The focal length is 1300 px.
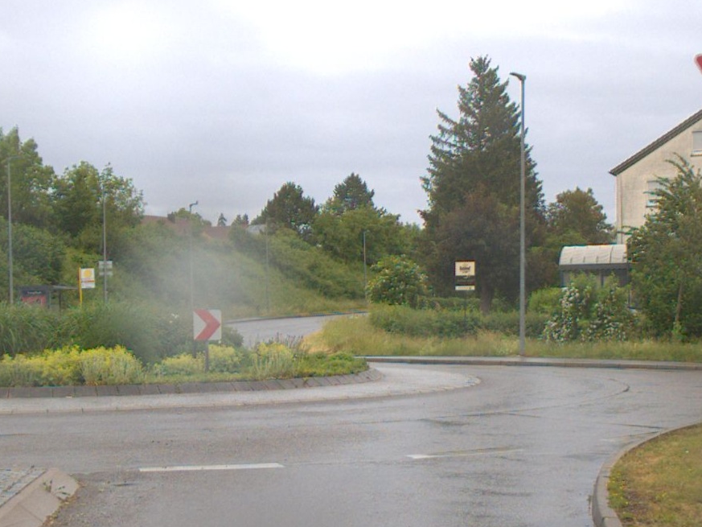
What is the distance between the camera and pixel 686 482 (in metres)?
10.9

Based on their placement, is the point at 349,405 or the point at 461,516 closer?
the point at 461,516

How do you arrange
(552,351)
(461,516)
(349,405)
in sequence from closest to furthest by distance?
(461,516) < (349,405) < (552,351)

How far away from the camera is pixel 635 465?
481 inches

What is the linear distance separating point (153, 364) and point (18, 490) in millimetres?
12751

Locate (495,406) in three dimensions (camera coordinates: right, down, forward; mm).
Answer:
(2140, 2022, 19280)

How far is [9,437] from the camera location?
50.2 feet

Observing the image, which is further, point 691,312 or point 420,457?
point 691,312

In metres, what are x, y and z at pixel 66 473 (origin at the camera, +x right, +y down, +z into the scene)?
(-2.52, 1.77, 11.34)

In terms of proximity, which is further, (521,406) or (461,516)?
(521,406)

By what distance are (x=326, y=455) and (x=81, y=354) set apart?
9.34m

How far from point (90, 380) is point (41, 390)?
990 mm

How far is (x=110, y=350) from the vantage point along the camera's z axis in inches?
882

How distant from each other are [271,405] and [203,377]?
9.92 feet

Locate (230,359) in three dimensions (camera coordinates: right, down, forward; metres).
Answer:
(-2.22, 1.68, 23.76)

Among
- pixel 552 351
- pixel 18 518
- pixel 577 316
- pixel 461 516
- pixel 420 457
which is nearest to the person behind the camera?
pixel 18 518

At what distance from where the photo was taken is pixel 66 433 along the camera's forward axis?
50.9ft

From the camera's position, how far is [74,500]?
412 inches

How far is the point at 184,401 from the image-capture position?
19.2m

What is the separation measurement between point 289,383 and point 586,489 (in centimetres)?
1145

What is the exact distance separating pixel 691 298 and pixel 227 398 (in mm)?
25904

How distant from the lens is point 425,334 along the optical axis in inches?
1845

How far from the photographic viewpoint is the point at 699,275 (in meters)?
39.7
